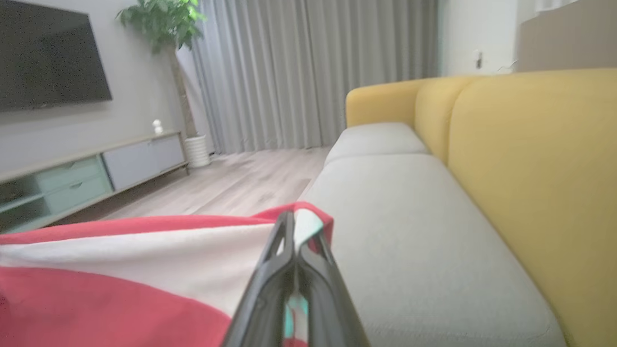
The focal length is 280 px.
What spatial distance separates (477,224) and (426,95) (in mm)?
1438

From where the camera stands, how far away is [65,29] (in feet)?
6.657

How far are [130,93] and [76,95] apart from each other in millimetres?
628

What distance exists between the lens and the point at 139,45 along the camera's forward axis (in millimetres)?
2800

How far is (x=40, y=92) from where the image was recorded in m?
1.826

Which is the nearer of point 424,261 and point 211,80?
point 424,261

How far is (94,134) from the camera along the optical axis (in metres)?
2.299

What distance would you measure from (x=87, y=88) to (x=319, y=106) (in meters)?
2.365

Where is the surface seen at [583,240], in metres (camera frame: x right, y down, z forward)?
(0.422, 0.102, 0.420)

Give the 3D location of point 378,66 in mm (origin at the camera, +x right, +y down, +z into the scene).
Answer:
(787, -1210, 3294)

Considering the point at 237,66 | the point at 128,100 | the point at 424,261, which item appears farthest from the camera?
the point at 237,66

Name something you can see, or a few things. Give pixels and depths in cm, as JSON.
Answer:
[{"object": "TV", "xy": [18, 45], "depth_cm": 171.4}, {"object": "plant", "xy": [164, 12], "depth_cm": 274.8}, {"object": "low cabinet", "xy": [74, 174], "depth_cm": 180.3}]

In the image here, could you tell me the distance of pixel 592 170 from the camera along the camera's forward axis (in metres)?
0.418

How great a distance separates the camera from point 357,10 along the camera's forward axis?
3.186 m

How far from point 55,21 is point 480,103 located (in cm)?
278.4

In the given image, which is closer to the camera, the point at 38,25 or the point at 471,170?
the point at 471,170

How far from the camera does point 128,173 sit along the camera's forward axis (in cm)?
222.0

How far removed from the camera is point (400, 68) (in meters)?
3.248
